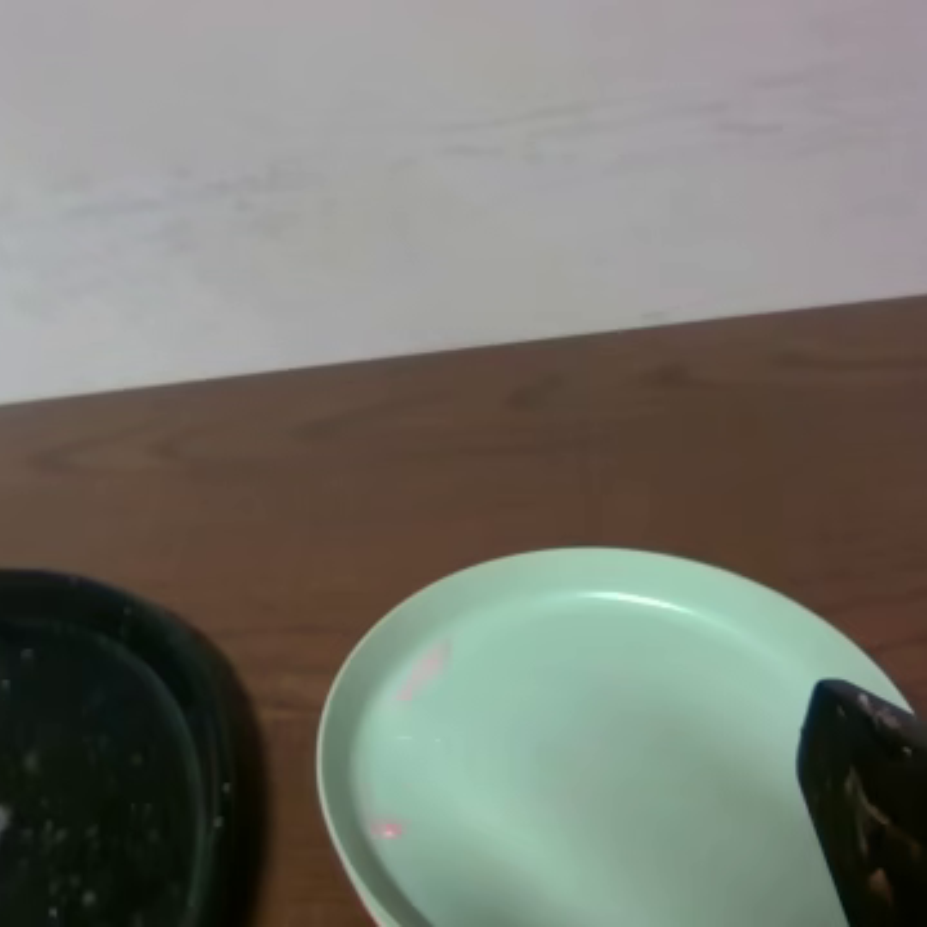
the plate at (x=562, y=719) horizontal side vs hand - right
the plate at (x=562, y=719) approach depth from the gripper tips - 6 in
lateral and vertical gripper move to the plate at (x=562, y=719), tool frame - right by 3 in; down by 5 in
